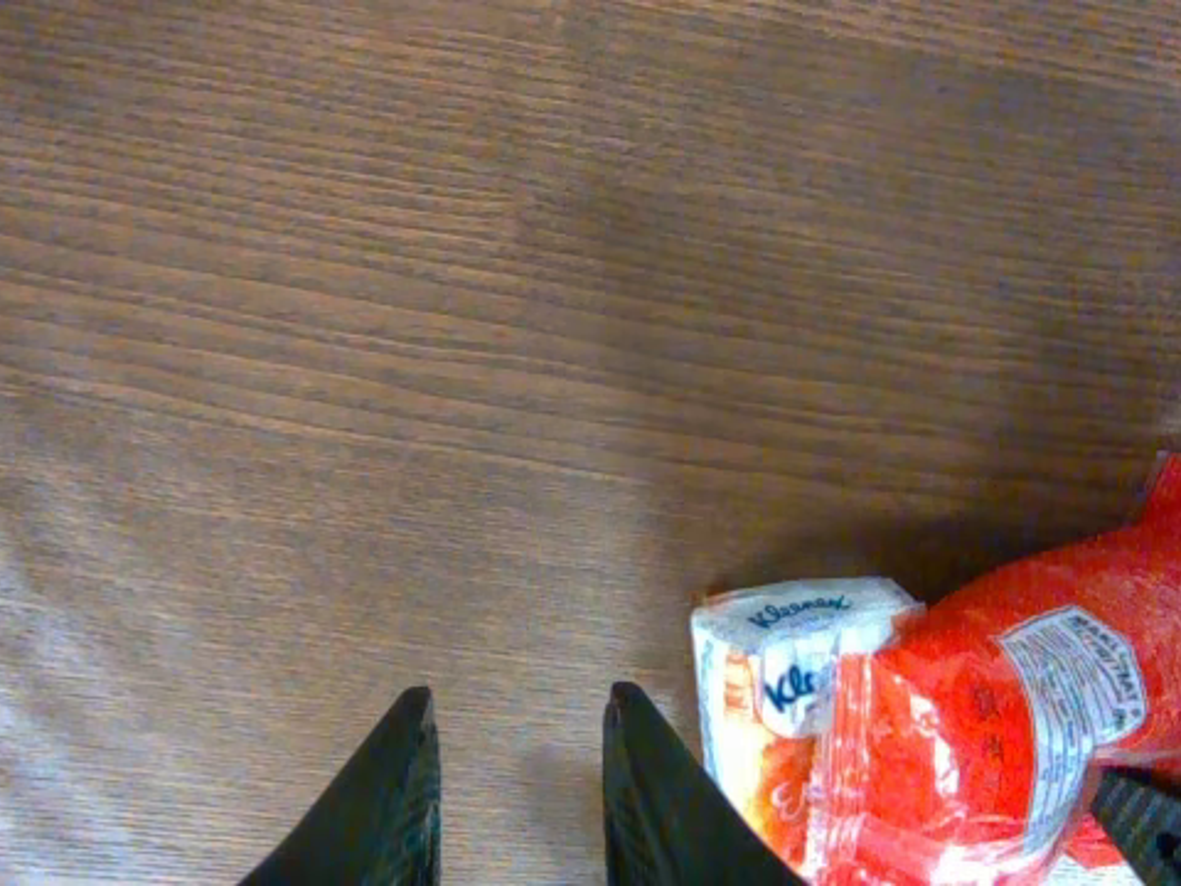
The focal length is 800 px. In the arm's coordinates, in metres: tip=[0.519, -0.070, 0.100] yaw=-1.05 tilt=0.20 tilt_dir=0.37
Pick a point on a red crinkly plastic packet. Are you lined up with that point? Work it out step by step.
Red crinkly plastic packet: at (1098, 660)
Spot straight below the gripper: (511, 472)
Offset right in the image ≈ 0.123 m
Offset up in the image ≈ -0.028 m
Image right, in the arm's axes = (cos(yaw), sin(yaw)) = (cos(-1.05), sin(-1.05)) = (0.498, -0.867)
Image up, in the arm's axes = (-sin(yaw), cos(yaw)) = (0.867, 0.498)
Move = offset right × image right + offset up × image up = 0.123 × (0.498, -0.867) + (-0.028) × (0.867, 0.498) = (0.037, -0.121) m
New position = tip + move = (0.519, -0.070) + (0.037, -0.121) = (0.556, -0.191) m
Distance to move = √(0.037² + (-0.121)²) = 0.127 m
Lined up (within 0.02 m)? 0.127 ≥ 0.02, so no
